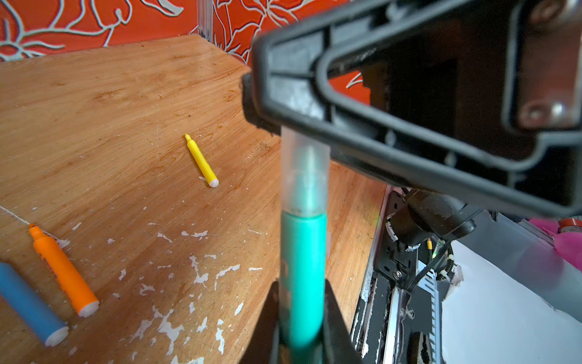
<question>What distance separates the spot at pixel (488, 270) from the camera?
[a] 7.6 in [b] 16.3 in</question>
<answer>[b]</answer>
<question>What distance separates the spot at pixel (211, 149) from the camera?
[a] 15.1 in [b] 26.6 in [c] 46.6 in</question>
<answer>[a]</answer>
<question>What distance separates the spot at pixel (504, 269) from the camera?
[a] 17.0 in [b] 33.7 in [c] 66.6 in</question>
<answer>[a]</answer>
